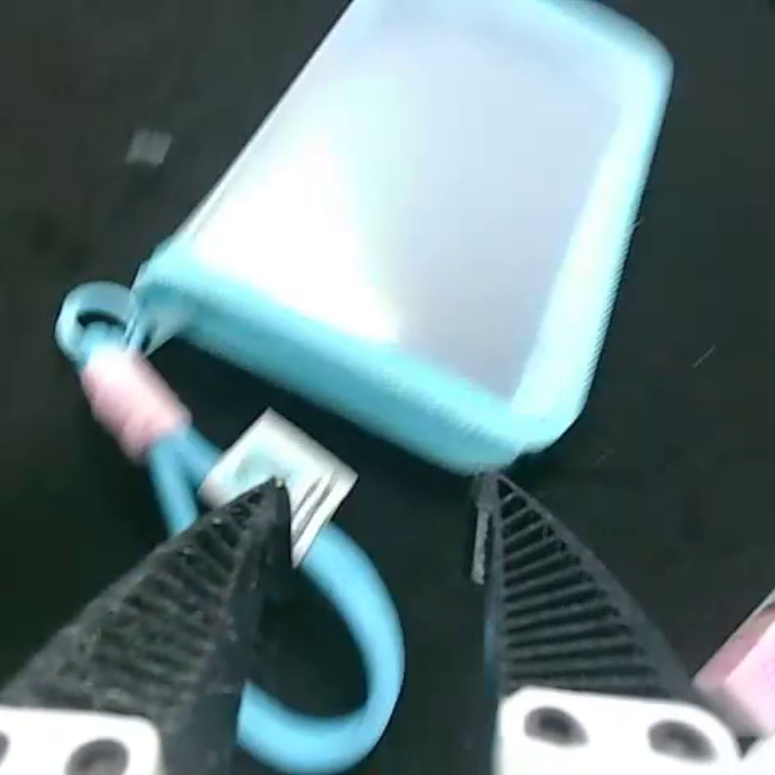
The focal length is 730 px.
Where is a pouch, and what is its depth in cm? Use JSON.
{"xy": [420, 275], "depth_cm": 23.9}
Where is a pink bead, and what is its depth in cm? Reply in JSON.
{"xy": [126, 401], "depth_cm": 19.7}
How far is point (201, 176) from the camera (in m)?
0.233
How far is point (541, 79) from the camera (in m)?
0.288
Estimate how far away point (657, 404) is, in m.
0.231
